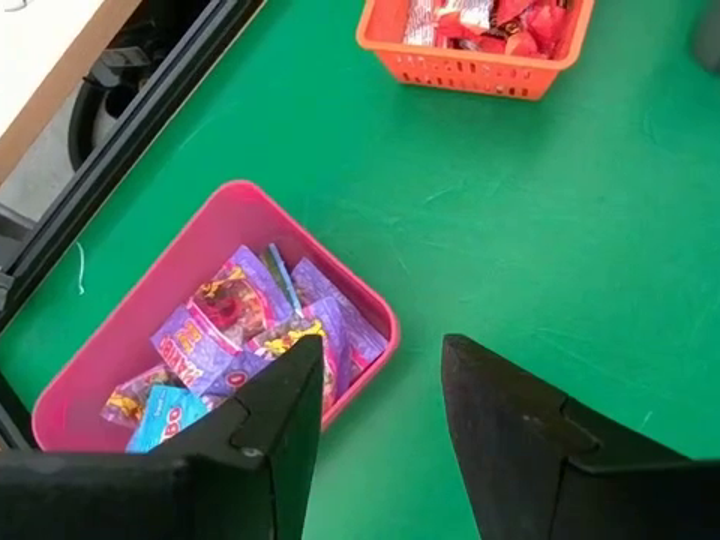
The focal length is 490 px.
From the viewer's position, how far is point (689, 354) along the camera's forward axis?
25.7 centimetres

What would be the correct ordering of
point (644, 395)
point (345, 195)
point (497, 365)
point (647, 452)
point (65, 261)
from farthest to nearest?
point (65, 261) → point (345, 195) → point (644, 395) → point (497, 365) → point (647, 452)

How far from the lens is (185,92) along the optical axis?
1.174 feet

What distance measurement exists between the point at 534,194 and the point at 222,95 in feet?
0.749

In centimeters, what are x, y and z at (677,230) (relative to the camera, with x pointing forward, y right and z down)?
(27.0, 16.8, -2.1)

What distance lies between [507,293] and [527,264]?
0.77 inches

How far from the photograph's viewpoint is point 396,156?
0.312 m

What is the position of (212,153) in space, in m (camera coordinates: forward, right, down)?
(0.344, -0.107, -0.084)

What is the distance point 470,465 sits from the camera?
8.8cm

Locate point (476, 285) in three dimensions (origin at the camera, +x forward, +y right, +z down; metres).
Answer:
(0.286, 0.066, 0.009)

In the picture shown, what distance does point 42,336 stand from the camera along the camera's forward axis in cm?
34.4

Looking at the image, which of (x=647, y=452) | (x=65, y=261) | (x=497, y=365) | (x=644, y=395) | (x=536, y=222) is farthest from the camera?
(x=65, y=261)

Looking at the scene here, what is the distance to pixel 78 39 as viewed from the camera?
14.54 inches

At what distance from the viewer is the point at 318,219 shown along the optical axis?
0.315 meters

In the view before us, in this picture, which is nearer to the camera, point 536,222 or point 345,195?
point 536,222

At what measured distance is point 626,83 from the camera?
292mm

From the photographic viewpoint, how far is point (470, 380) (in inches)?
3.43

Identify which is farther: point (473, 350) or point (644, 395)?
point (644, 395)

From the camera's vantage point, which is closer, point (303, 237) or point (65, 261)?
point (303, 237)

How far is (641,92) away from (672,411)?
0.176 metres

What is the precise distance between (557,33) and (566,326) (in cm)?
15.9

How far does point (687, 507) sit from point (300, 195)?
11.63 inches

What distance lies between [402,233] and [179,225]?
160mm
